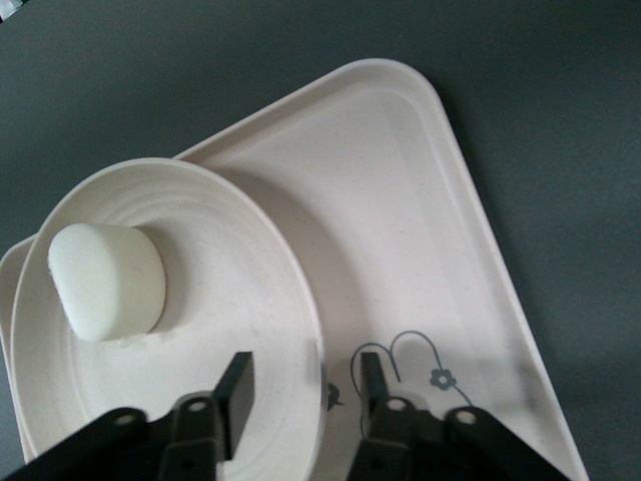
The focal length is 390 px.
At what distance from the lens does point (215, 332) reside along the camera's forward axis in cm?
20.3

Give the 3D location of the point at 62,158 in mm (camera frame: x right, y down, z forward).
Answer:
(-170, -54, 251)

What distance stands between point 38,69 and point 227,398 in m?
0.269

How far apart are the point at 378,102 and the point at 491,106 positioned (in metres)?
0.049

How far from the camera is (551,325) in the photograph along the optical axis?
0.505 ft

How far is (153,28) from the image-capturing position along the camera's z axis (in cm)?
22.8

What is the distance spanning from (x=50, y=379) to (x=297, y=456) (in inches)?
6.33

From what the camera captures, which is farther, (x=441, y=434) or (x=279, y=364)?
(x=279, y=364)

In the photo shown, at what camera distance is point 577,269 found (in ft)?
0.496

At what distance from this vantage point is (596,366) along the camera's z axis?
0.148 metres

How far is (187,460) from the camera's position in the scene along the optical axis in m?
0.088

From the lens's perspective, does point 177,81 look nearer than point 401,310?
No

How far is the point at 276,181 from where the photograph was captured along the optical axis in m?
0.196

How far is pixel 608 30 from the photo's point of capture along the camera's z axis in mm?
151

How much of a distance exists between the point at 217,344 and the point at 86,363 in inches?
3.72

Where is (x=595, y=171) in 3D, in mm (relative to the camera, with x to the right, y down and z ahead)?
(106, -27, 150)

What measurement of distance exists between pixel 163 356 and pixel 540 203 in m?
0.201

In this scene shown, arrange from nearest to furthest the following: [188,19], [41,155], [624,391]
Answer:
[624,391] < [188,19] < [41,155]

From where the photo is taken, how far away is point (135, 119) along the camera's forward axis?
23.0 centimetres

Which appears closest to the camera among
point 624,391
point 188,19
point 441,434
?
point 441,434

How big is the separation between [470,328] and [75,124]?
262 millimetres

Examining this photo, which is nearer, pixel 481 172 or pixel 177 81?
pixel 481 172

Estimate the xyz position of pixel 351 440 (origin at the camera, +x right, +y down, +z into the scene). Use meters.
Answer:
(0.013, 0.092, 0.178)
